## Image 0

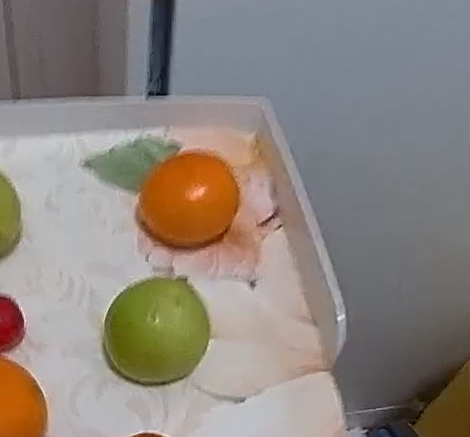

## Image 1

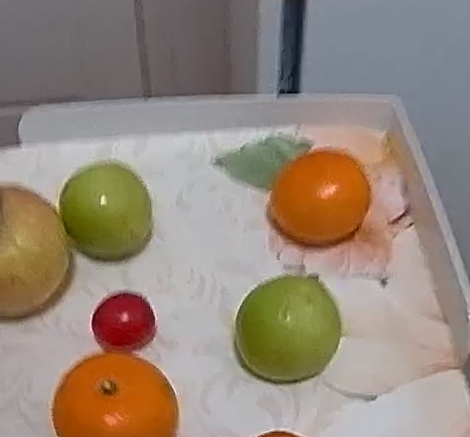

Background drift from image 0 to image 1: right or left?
right
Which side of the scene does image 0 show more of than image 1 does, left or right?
right
